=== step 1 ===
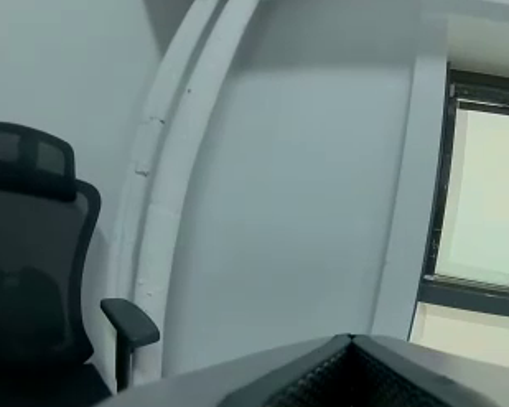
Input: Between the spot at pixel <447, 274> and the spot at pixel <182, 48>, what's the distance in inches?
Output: 48.5 inches
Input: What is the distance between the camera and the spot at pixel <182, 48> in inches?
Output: 31.3 inches
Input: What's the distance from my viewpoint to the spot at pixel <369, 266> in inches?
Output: 22.6 inches
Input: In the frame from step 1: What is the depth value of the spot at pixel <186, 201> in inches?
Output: 38.2 inches
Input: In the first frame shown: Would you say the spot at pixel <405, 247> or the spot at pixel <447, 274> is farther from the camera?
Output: the spot at pixel <447, 274>
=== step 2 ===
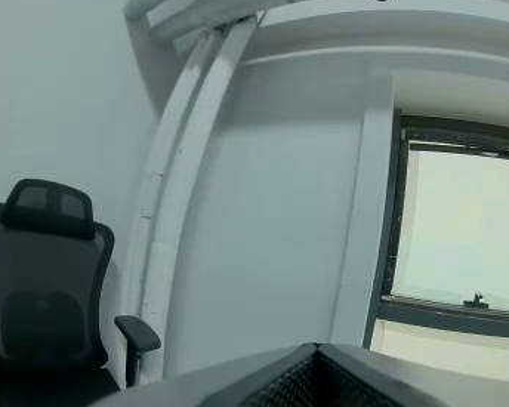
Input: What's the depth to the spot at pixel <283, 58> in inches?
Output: 40.7 inches
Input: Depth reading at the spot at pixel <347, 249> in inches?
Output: 24.4 inches
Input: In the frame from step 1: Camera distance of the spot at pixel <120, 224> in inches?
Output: 30.5 inches
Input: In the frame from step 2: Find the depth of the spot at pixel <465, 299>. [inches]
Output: 23.8 inches
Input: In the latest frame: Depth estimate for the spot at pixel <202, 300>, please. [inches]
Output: 35.0 inches
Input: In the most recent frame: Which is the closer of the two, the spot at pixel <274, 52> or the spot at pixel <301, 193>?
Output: the spot at pixel <301, 193>
